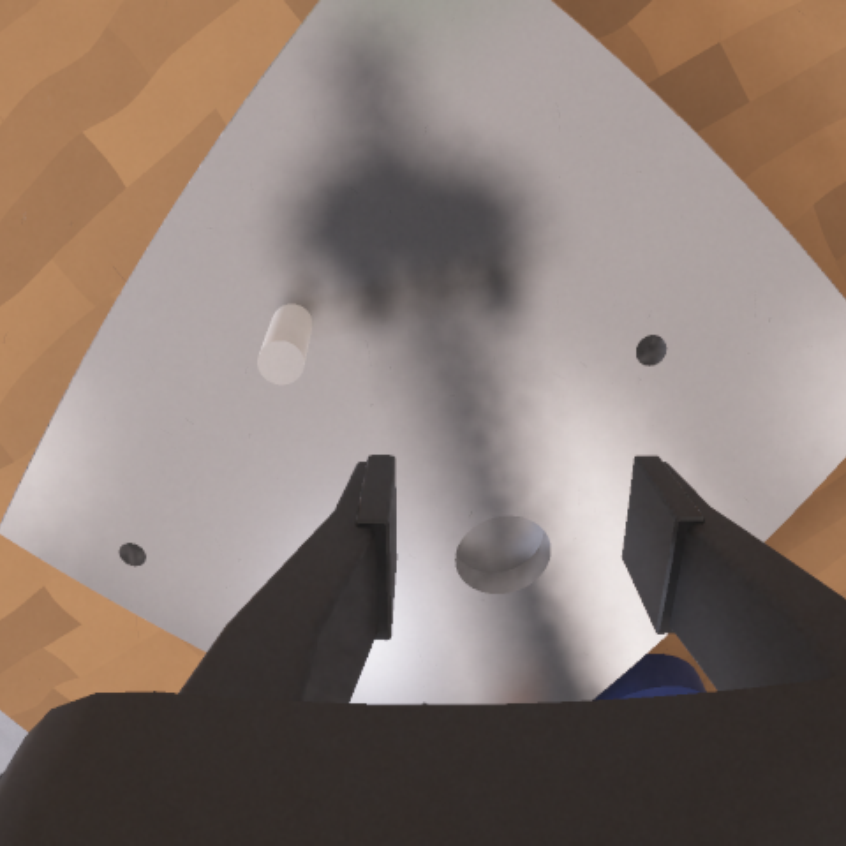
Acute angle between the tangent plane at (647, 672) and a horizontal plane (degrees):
90 deg
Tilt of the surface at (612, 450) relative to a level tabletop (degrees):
0 deg
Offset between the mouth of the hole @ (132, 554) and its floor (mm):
8 millimetres
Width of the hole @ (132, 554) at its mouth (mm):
9 millimetres
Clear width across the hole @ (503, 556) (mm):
30 millimetres
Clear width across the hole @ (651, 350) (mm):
9 millimetres
